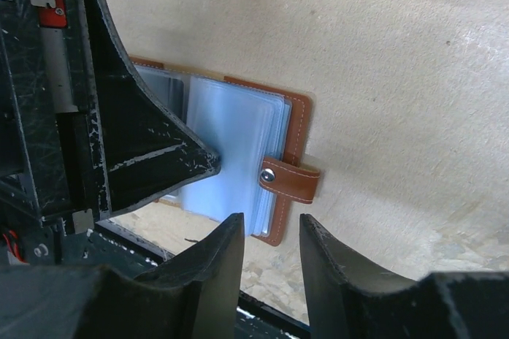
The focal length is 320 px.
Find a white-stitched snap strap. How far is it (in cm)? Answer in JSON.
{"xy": [291, 179], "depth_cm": 18.8}
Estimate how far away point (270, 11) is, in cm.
17.5
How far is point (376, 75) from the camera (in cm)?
16.5
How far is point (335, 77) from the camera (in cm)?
17.3
